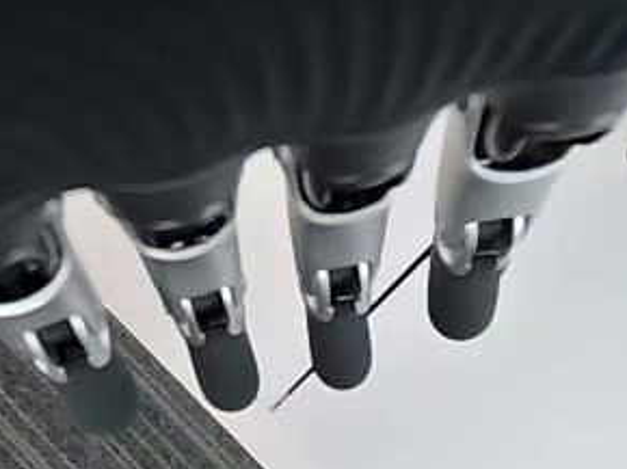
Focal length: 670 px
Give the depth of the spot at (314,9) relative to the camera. 7.0 cm
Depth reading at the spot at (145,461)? 62.3 cm
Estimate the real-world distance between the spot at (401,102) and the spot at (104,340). 8.9 cm
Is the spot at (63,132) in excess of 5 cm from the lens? Yes
